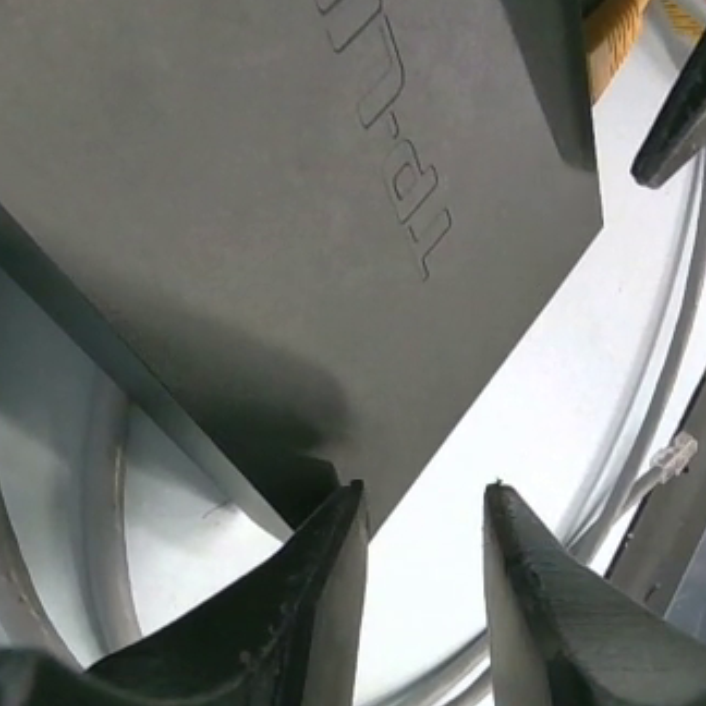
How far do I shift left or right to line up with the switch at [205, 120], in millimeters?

left by 26

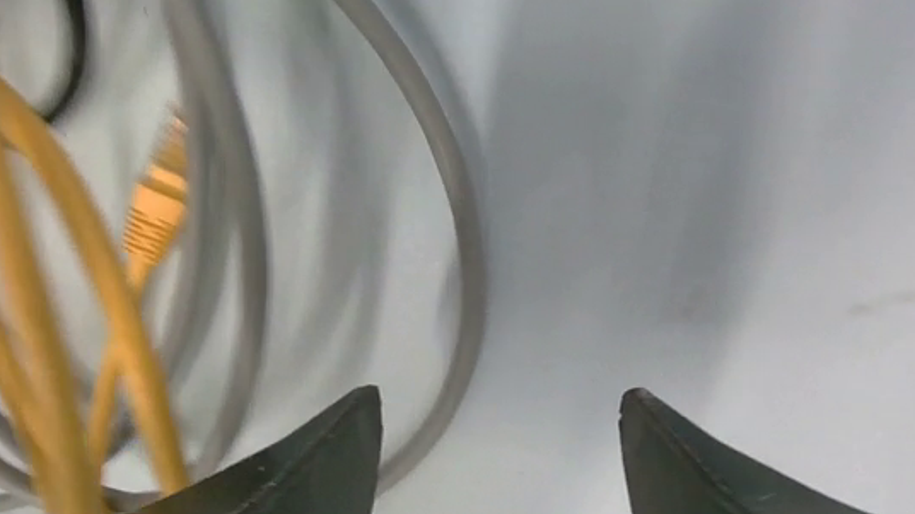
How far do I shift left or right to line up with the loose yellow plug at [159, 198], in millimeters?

left by 94

